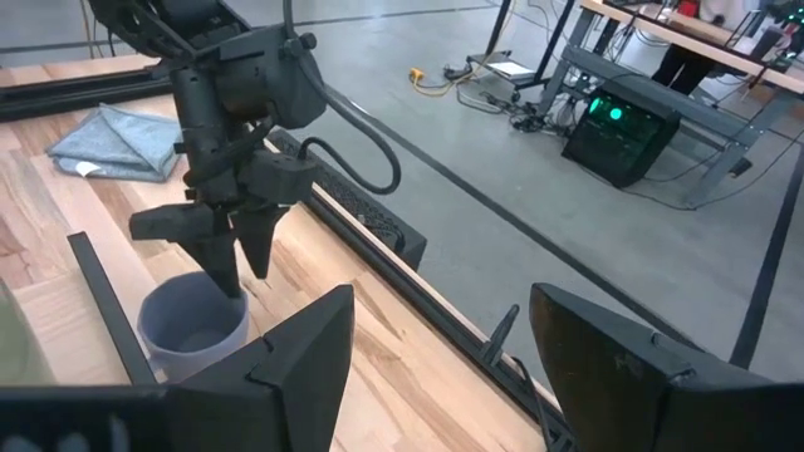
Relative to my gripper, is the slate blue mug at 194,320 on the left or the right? Left
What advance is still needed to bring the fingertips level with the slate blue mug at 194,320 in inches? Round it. 10 in
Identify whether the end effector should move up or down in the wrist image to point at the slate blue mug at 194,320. Down
